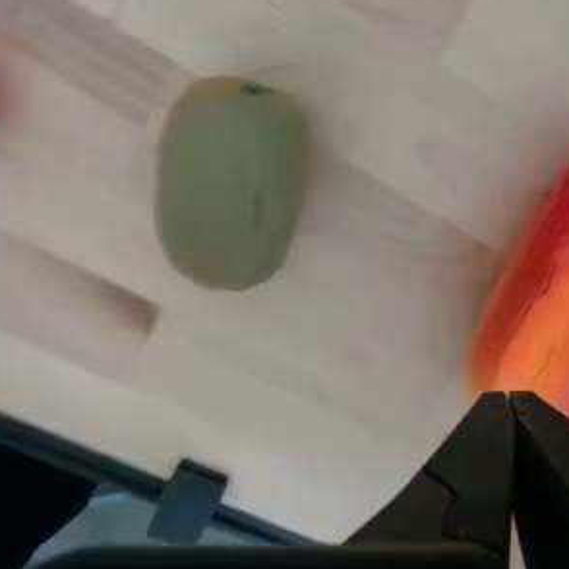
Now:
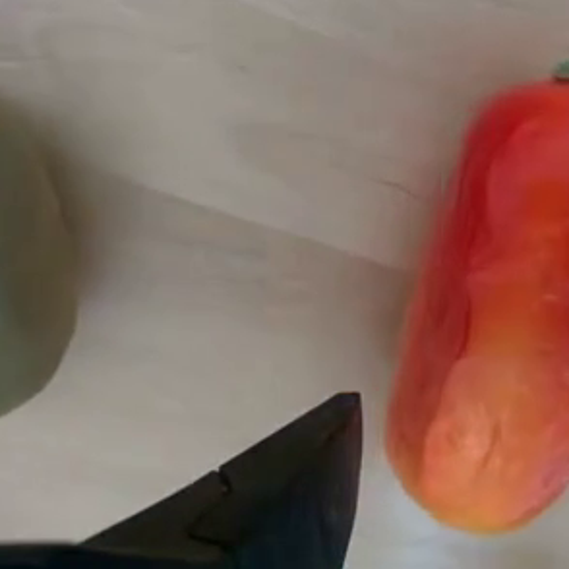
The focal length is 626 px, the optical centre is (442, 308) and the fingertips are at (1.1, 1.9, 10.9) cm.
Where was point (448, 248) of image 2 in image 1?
[543, 233]
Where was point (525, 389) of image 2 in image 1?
out of view
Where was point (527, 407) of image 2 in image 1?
out of view
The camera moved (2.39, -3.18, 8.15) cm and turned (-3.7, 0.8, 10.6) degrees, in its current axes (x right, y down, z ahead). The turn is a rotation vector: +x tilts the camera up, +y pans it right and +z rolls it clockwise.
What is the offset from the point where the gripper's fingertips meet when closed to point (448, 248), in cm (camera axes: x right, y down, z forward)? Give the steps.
Same point in image 1: (543, 233)
Lens distortion: small
With the camera's turn undone = (543, 233) rotated by (3.7, -0.8, -10.6) degrees = (516, 175)
Disparity in y = 175 - 248 = -73 px
Pixels from centre = 175 - 308 = -133 px
Depth = (focal length × move down - pixels from centre × move ahead) / disparity = (626 × (-3.18) - (-133) × 8.15) / (-73) = (-1990.68 - (-1083.95)) / (-73) = -906.73 / (-73) = 12.4 cm
Right of the camera = (x - centre x) × depth / focal length = (448 - 442) × 12.4 / 626 = 0.1 cm
Down from the camera = (y - centre y) × depth / focal length = (248 - 308) × 12.4 / 626 = -1.2 cm
From the fingertips = (right, down, depth) - fingertips = (0.1, -1.2, 12.4) - (1.1, 1.9, 10.9) = (-1.0, -3.1, 1.5) cm
Between the fingers? no
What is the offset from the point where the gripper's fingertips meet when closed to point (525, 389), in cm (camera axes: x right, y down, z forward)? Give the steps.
Same point in image 1: out of view, so can't triangulate
Depth by eye ≈ 12.8 cm
Right of the camera = (x - centre x) × depth / focal length = (525 - 442) × 12.8 / 626 = 1.7 cm
Down from the camera = (y - centre y) × depth / focal length = (389 - 308) × 12.8 / 626 = 1.7 cm
From the fingertips = (right, down, depth) - fingertips = (1.7, 1.7, 12.8) - (1.1, 1.9, 10.9) = (0.6, -0.2, 1.9) cm
Between the fingers? no
